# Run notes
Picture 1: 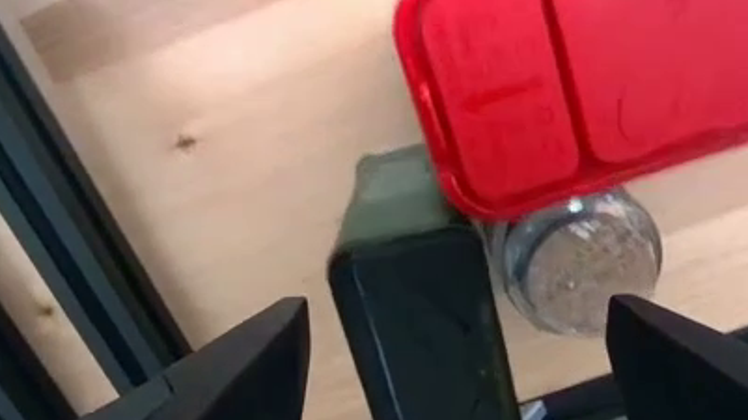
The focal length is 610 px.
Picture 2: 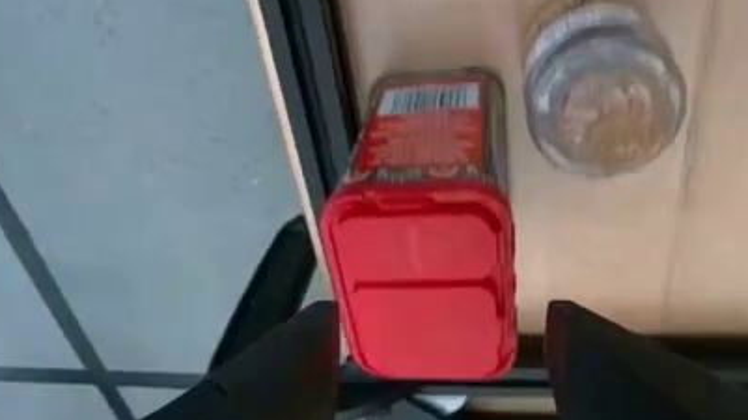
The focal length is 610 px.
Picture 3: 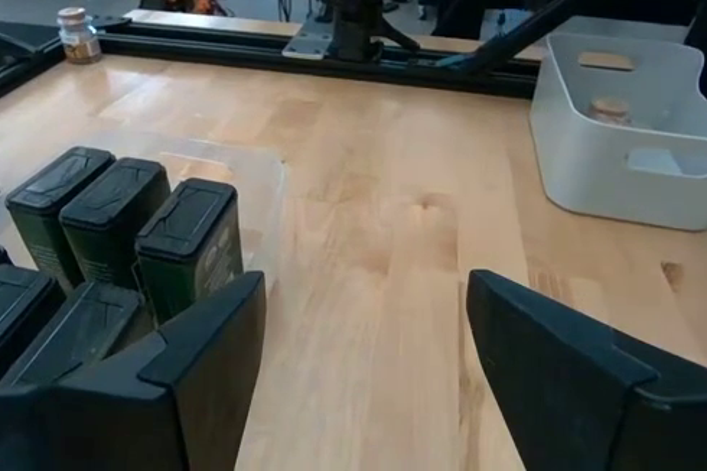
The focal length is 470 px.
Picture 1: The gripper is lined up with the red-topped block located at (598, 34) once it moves 2.5 centimeters to the right and 4.9 centimeters up.
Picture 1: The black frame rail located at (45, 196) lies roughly 14.0 centimeters from the fingertips.
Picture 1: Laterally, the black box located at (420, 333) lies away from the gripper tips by 0.5 centimeters to the left.
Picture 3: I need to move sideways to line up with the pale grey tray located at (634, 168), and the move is 21.3 centimeters to the right.
